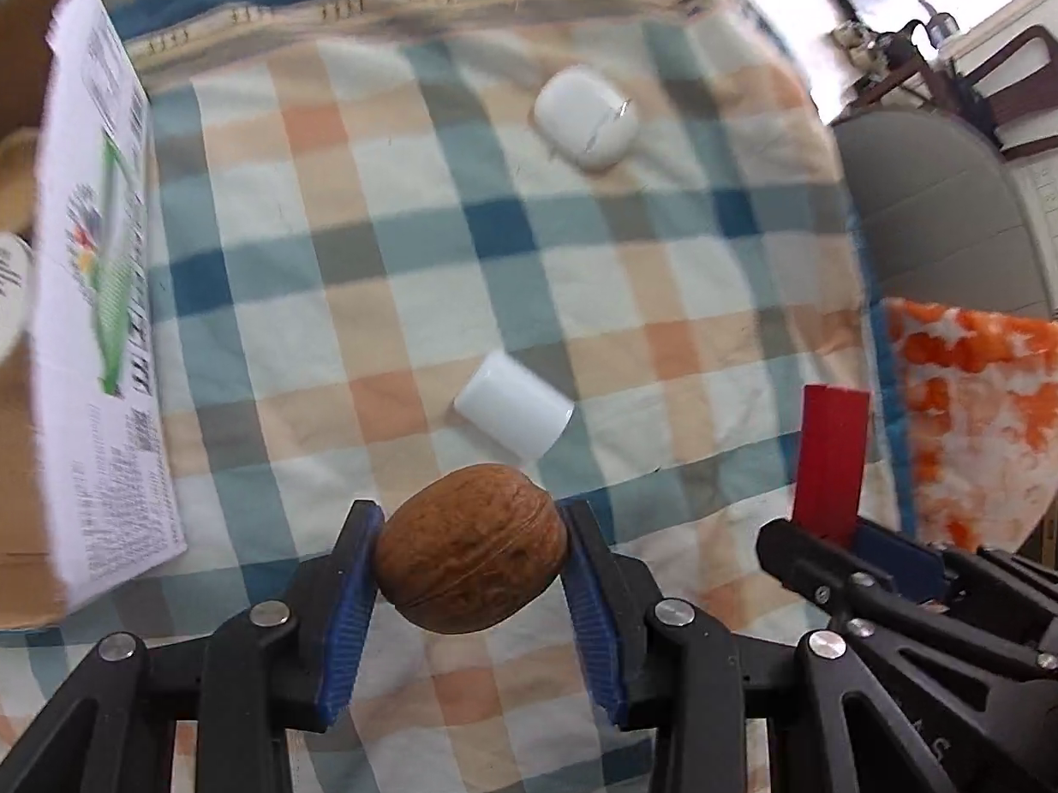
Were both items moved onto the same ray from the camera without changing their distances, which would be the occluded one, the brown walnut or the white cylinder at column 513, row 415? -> the white cylinder
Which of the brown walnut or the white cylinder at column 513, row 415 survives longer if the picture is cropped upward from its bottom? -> the white cylinder
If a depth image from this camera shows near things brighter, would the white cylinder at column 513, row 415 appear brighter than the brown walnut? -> no
